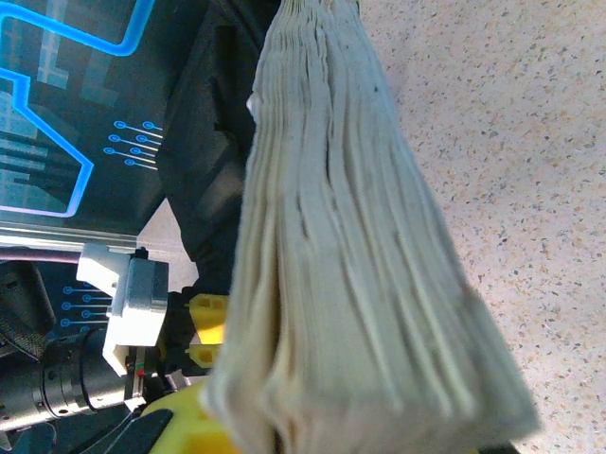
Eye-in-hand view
[request] At what distance from the camera does the surface at x=437, y=44 appear (cm)?
[reply] Maybe 27.9 centimeters.
[request] Estimate the true distance between the surface at x=118, y=372 and the surface at x=483, y=61. [cm]
[reply] They're about 32.8 centimeters apart.
[request] Please report the distance between the lens and the surface at x=175, y=277. [cm]
[reply] Maybe 66.1 centimeters.
[request] what depth is the surface at x=553, y=359 at
[cm]
[reply] 19.6 centimeters, roughly.
[request] Would you say the surface at x=483, y=61 sits under 10 centimeters away from the camera?
[reply] no
[request] The surface at x=118, y=372: less than 10 centimeters from camera?
[reply] no
